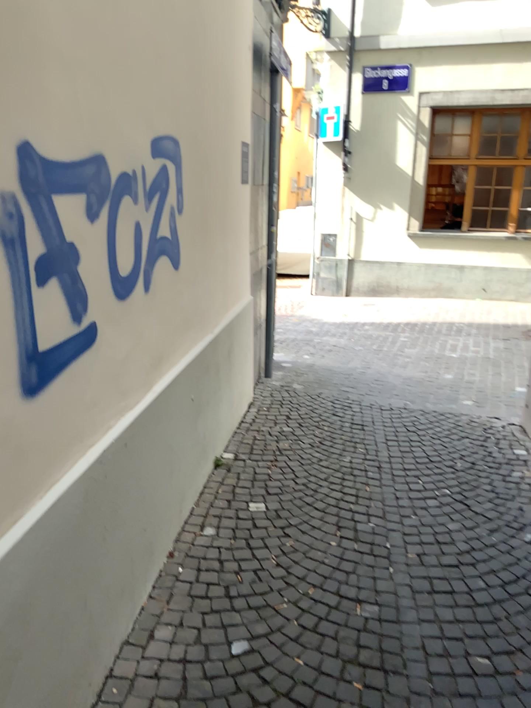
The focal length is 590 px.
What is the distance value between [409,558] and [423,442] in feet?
4.52

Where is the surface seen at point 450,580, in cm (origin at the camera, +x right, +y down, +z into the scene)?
(79, 100, 250)

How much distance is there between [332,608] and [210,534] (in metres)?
0.69

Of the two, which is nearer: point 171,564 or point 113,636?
point 113,636

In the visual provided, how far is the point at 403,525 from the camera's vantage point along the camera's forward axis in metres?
2.91

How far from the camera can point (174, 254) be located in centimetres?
281

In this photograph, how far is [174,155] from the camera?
2.68 m

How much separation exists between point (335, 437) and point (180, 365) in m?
1.56

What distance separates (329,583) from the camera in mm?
2443

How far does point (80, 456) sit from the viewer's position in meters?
1.78

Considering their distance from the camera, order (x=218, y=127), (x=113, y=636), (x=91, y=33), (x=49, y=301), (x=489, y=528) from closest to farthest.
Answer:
(x=49, y=301), (x=91, y=33), (x=113, y=636), (x=489, y=528), (x=218, y=127)

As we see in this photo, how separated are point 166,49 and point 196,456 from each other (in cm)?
205

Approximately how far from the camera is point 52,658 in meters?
1.63

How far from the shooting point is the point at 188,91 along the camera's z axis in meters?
2.94

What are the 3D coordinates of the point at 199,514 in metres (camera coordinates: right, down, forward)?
(-0.32, 0.83, 2.90)

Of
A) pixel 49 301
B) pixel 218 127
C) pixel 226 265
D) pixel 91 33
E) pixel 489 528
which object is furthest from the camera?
pixel 226 265

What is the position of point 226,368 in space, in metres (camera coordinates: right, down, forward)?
(-0.26, 0.15, 4.11)

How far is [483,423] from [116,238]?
3.17 m

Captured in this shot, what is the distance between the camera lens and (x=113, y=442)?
203 cm

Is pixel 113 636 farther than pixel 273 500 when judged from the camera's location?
No

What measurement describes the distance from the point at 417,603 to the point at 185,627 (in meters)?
0.93

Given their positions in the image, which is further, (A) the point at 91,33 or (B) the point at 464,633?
(B) the point at 464,633

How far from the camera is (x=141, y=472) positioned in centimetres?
241
